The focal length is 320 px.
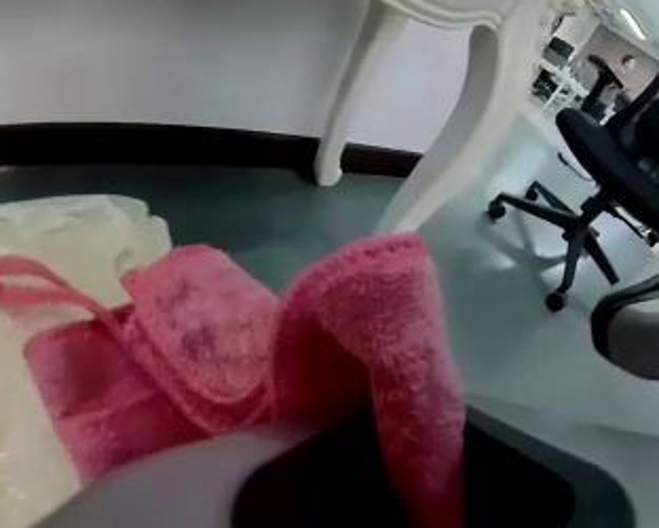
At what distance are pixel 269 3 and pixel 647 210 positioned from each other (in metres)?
1.047

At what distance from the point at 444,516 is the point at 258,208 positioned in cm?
75.7

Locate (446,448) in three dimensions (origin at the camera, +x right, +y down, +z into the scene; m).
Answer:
(0.027, 0.047, 0.070)

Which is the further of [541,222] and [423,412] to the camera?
[541,222]

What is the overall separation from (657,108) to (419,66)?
39.36 inches

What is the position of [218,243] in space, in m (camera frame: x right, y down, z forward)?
(-0.236, -0.040, 0.691)

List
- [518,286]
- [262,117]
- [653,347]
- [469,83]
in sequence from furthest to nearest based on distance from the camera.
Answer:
1. [518,286]
2. [262,117]
3. [469,83]
4. [653,347]

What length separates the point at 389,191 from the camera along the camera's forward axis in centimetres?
94.6

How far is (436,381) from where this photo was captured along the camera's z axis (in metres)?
0.074

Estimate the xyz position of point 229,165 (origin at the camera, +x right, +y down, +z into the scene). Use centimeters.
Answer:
(-26.6, -24.7, 82.0)

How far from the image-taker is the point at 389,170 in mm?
979

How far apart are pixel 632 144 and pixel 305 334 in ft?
4.735

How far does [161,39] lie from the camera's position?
1.755 ft

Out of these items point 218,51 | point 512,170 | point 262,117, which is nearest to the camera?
point 218,51

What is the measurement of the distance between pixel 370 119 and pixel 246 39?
0.382 meters

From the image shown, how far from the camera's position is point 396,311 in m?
0.077

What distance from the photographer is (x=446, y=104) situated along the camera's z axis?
0.821 metres

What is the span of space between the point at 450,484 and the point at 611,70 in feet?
4.062

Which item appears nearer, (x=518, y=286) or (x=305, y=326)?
(x=305, y=326)

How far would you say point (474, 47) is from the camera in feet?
0.951

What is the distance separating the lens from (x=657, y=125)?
71.1cm

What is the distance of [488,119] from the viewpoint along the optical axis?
323 millimetres

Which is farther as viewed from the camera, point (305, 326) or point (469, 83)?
point (469, 83)
